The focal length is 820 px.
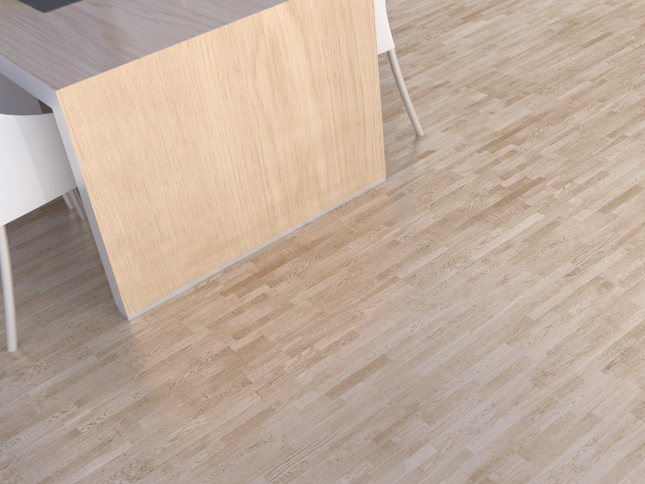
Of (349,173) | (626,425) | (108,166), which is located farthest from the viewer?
(349,173)

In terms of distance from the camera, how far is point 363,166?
8.83ft

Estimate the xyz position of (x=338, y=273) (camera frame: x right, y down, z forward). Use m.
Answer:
(0.05, 0.09, 2.40)

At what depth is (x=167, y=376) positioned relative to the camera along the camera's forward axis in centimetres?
212

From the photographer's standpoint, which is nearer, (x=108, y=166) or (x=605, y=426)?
(x=605, y=426)

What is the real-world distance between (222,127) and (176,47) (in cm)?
28

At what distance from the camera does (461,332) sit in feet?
7.03

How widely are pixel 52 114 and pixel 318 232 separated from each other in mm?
893

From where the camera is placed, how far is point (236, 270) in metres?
2.47

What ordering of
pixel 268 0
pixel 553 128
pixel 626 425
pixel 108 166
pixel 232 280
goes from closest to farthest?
pixel 626 425, pixel 108 166, pixel 268 0, pixel 232 280, pixel 553 128

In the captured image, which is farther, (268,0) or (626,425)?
(268,0)

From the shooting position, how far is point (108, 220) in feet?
7.03

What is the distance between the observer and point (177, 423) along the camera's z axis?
1982 mm

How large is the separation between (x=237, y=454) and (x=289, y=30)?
1153mm

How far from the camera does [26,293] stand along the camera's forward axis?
248 cm

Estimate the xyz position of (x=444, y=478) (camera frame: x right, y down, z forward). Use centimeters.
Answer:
(26, 51, 177)

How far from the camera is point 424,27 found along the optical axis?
12.7 ft

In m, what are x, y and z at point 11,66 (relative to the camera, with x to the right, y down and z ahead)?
(-0.81, -0.46, 2.11)

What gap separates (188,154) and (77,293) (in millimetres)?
592

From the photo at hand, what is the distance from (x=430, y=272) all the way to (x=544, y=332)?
387 mm

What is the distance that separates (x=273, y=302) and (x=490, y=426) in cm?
73

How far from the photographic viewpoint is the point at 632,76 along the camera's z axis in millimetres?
3223

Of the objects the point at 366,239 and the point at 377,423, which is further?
the point at 366,239
